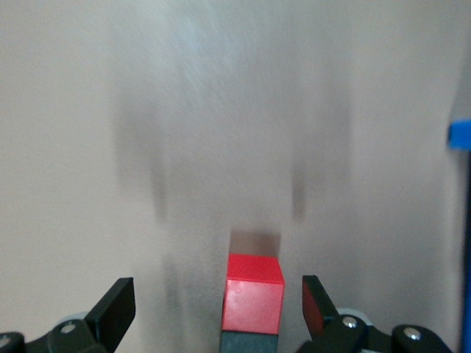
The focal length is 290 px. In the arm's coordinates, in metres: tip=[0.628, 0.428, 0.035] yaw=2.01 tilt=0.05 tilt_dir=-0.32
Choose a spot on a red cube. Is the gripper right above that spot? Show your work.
Red cube: at (254, 293)
Going straight down, the gripper lands at: (223, 253)
Offset right in the image ≈ 0.020 m
Offset up in the image ≈ -0.002 m
Image right, in the arm's axes = (cos(yaw), sin(yaw)) = (cos(2.01), sin(2.01)) = (-0.425, 0.905)
Image up, in the arm's axes = (-sin(yaw), cos(yaw)) = (-0.905, -0.425)
Move = offset right * image right + offset up * image up = 0.020 * (-0.425, 0.905) + (-0.002) * (-0.905, -0.425) = (-0.007, 0.019) m
New position = tip + move = (0.628, 0.428) + (-0.007, 0.019) = (0.621, 0.447) m
Length of the move = sqrt((-0.007)^2 + 0.019^2) = 0.02025 m
Lined up (within 0.02 m)? 0.02025 >= 0.02, so no
